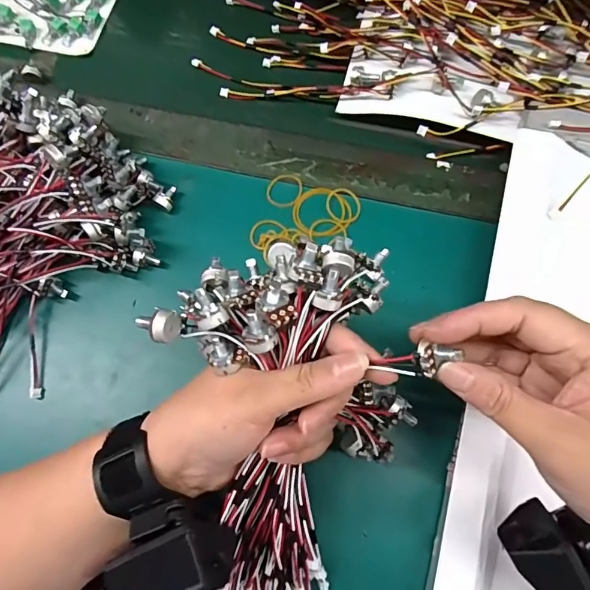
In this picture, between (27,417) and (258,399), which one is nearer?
(258,399)

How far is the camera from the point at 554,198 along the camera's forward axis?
335 mm

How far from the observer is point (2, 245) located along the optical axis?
31.8cm

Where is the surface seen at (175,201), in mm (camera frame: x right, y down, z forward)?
(-99, -78, 374)

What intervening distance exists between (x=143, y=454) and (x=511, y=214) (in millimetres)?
294

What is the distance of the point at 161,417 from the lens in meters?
0.237

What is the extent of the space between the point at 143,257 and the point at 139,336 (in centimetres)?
6.2

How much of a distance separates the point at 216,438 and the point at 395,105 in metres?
0.310

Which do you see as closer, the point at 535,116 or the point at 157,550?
the point at 157,550

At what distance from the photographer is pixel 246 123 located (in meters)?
0.397

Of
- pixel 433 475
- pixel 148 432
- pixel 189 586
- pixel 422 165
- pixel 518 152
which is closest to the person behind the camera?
pixel 189 586

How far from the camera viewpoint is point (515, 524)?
0.734ft

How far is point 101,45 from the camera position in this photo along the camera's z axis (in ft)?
1.419

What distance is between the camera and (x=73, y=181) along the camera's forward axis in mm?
313

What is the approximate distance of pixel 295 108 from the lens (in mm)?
404

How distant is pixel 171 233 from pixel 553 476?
302 millimetres

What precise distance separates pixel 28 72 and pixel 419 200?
1.222ft

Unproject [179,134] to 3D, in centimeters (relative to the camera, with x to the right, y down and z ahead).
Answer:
(-10.1, -14.0, 39.1)

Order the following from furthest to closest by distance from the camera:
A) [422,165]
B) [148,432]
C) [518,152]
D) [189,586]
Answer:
[422,165] → [518,152] → [148,432] → [189,586]

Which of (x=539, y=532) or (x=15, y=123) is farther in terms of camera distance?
(x=15, y=123)

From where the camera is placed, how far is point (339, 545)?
0.301 metres

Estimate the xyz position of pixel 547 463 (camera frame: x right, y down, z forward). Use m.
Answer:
(0.108, 0.072, 0.192)

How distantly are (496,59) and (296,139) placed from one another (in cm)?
17.6
